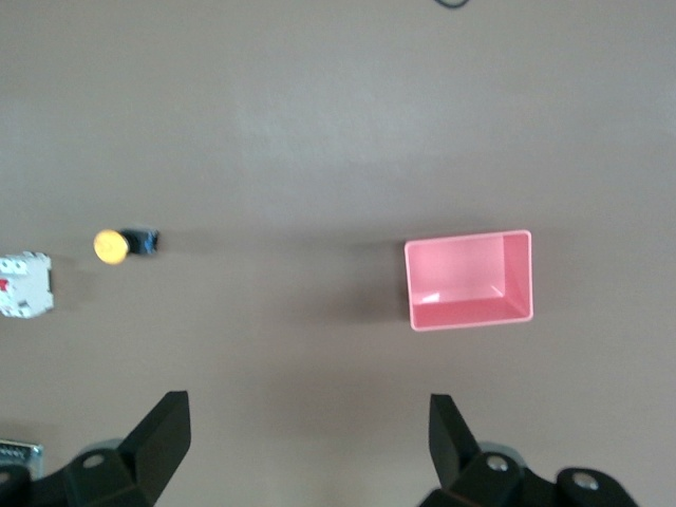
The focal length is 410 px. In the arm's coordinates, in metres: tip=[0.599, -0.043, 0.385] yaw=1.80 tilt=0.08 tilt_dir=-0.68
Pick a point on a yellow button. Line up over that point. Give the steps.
Yellow button: at (111, 247)
Spot straight below the gripper: (346, 253)
Offset right in the picture ≈ -0.275 m
Offset up in the picture ≈ 0.020 m
Picture right, in the arm's axes = (cos(yaw), sin(yaw)) = (cos(1.80), sin(1.80)) = (-0.227, 0.974)
Picture up, in the arm's axes = (-sin(yaw), cos(yaw)) = (-0.974, -0.227)
Move = offset right * picture right + offset up * picture up = -0.275 * (-0.227, 0.974) + 0.020 * (-0.974, -0.227) = (0.043, -0.272) m
Goal = tip + move = (0.599, -0.043) + (0.043, -0.272) = (0.642, -0.315) m
Length of the move = sqrt(0.043^2 + (-0.272)^2) = 0.275 m
Lined up before moving (within 0.02 m)? 0.275 >= 0.02, so no
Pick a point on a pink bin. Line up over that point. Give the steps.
Pink bin: at (468, 280)
Spot straight below the gripper: (346, 253)
Offset right in the picture ≈ 0.162 m
Offset up in the picture ≈ -0.038 m
Picture right, in the arm's axes = (cos(yaw), sin(yaw)) = (cos(1.80), sin(1.80)) = (-0.227, 0.974)
Picture up, in the arm's axes = (-sin(yaw), cos(yaw)) = (-0.974, -0.227)
Move = offset right * picture right + offset up * picture up = 0.162 * (-0.227, 0.974) + (-0.038) * (-0.974, -0.227) = (0.000, 0.166) m
Goal = tip + move = (0.599, -0.043) + (0.000, 0.166) = (0.599, 0.123) m
Length of the move = sqrt(0.000^2 + 0.166^2) = 0.166 m
Lined up before moving (within 0.02 m)? 0.166 >= 0.02, so no
